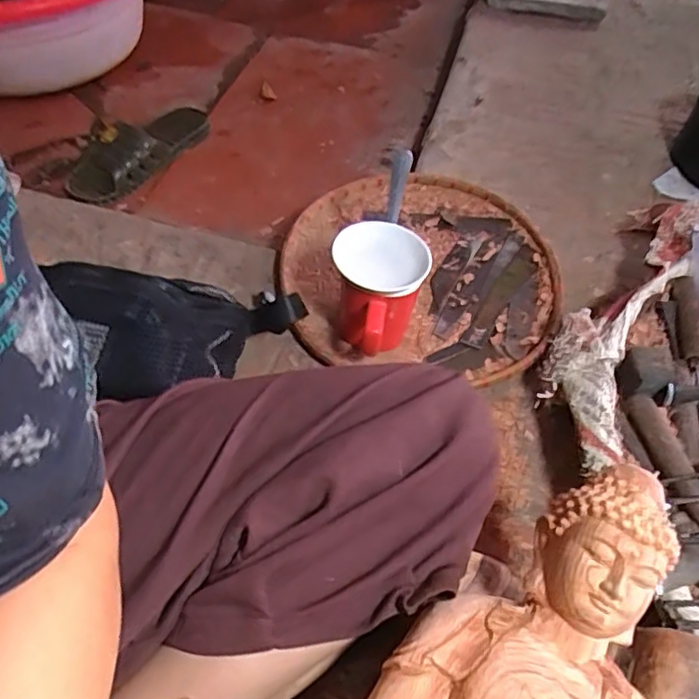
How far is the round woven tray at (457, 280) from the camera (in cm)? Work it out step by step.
Opposite edges: (277, 280), (561, 280)
Physical size ≈ 31.9 cm
Size in pixels = 561 − 277 = 284 px
Focal length ≈ 600 px
Distance = focal length × physical size ÷ size in pixels = 600 × 31.9 ÷ 284 = 67.4 cm
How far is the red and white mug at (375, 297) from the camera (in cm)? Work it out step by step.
Opposite edges: (372, 220), (372, 356)
Physical size ≈ 13.0 cm
Size in pixels = 356 − 220 = 136 px
Distance = focal length × physical size ÷ size in pixels = 600 × 13.0 ÷ 136 = 57.4 cm
